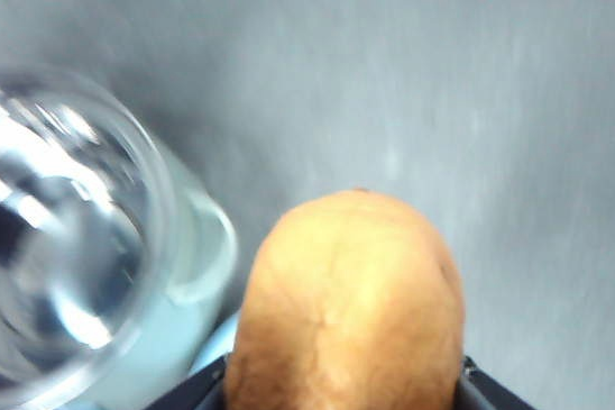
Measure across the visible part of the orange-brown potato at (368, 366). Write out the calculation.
Real size ≈ 5.0 cm
Edge pixels: (228, 361), (460, 370)
Size in pixels = √((460 - 228)² + (370 - 361)²) = 232 px
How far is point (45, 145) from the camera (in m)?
0.37
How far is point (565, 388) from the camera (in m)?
0.41
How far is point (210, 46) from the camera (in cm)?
49.0
